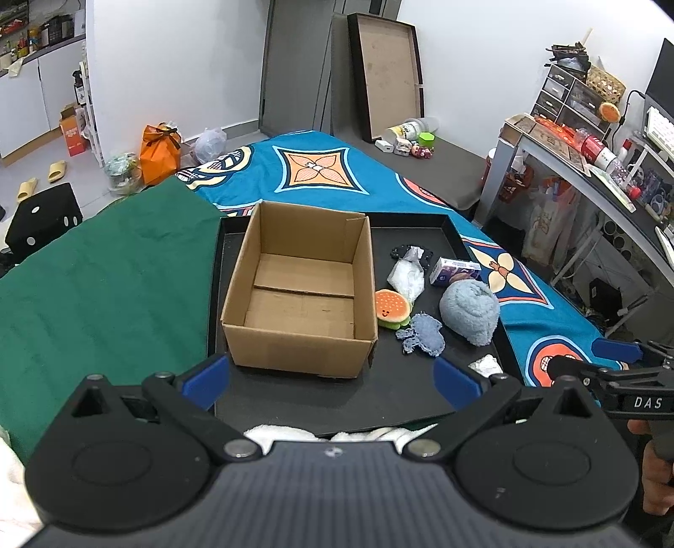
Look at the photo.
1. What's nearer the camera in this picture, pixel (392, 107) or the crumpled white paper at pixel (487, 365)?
the crumpled white paper at pixel (487, 365)
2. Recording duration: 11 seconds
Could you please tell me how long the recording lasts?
The recording lasts 11 seconds.
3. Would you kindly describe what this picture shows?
A robotic gripper faces an open cardboard box and several small items on a black tray, in a cluttered room with a desk and colourful cloths.
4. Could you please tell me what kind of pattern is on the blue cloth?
Colourful floral and circular motifs
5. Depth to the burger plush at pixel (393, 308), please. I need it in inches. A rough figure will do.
approx. 16 in
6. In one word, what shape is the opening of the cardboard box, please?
Rectangular
